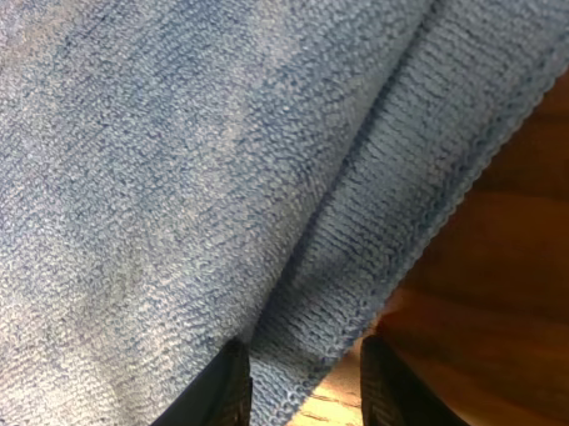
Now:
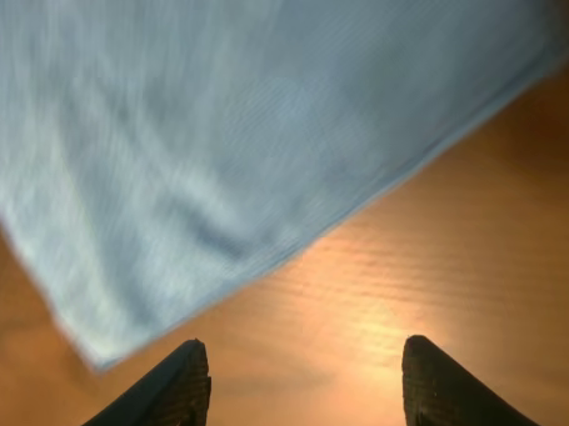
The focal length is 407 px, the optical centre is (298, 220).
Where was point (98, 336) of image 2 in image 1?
out of view
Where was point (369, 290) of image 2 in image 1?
out of view
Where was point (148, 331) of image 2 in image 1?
out of view
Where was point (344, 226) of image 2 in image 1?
out of view
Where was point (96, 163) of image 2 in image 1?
out of view
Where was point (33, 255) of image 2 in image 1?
out of view
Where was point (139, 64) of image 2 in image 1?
out of view
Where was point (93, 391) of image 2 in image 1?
out of view
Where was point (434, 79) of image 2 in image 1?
out of view
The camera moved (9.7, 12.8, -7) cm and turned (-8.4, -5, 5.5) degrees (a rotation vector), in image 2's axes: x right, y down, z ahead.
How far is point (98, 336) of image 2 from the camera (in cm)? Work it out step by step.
In image 1: out of view, so can't triangulate
Depth by eye ≈ 25.2 cm
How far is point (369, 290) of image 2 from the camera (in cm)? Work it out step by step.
In image 1: out of view, so can't triangulate
Depth by eye ≈ 16.4 cm
